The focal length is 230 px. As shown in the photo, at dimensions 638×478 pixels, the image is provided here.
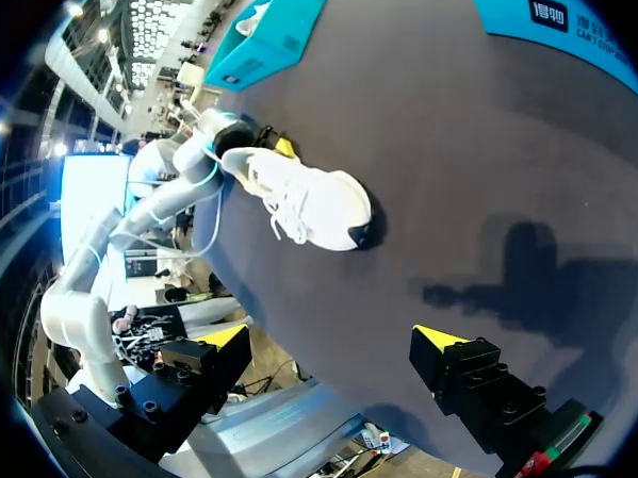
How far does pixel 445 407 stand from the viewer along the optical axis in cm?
5.8

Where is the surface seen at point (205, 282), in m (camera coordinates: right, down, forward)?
(-1.808, 0.670, 3.170)

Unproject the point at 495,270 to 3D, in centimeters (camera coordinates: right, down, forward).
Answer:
(18.9, 3.3, 18.3)

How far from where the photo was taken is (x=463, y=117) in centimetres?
19.9

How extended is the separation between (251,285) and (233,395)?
5.662 ft

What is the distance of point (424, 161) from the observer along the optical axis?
0.24 m

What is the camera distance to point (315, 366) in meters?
0.37

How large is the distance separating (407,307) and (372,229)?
0.370ft

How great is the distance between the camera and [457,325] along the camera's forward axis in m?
0.21

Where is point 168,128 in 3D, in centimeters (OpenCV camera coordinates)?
(-348.1, -256.6, 383.7)

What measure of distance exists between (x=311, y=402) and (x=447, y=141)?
74.9cm

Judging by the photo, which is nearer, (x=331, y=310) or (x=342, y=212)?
(x=342, y=212)

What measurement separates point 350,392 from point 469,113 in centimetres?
45.2

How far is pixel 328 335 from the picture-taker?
13.81 inches

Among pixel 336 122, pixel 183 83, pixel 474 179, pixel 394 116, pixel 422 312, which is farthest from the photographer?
pixel 183 83

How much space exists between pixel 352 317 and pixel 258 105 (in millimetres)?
569

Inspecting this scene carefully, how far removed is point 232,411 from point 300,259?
594mm

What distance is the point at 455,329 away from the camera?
0.695 ft

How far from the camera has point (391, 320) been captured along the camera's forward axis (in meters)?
0.27

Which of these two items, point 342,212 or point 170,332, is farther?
point 170,332

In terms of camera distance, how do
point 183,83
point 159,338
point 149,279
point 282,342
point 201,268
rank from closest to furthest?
point 282,342
point 159,338
point 183,83
point 201,268
point 149,279

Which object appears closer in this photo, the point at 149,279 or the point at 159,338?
the point at 159,338

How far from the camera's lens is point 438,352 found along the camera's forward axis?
2.86 inches
